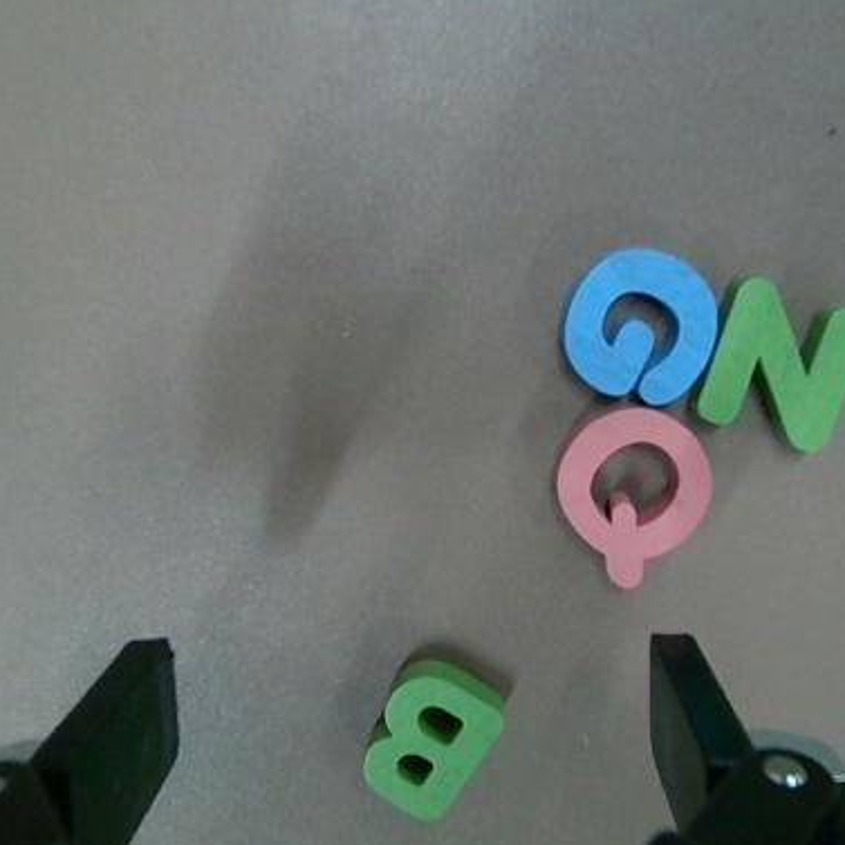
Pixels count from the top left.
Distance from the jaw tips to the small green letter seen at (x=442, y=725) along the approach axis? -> 0.024 m
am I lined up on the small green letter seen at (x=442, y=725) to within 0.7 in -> no
